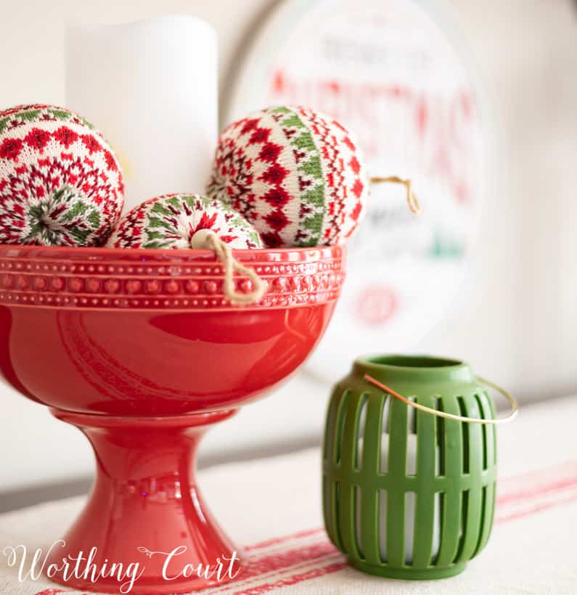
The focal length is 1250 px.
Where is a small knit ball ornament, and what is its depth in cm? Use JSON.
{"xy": [291, 176], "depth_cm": 76.4}
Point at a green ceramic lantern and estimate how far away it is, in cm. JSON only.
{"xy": [410, 466], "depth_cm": 80.9}
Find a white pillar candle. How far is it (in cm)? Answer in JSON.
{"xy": [150, 99], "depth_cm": 83.4}
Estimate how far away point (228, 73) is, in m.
1.10
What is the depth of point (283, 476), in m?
1.09
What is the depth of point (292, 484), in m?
1.06
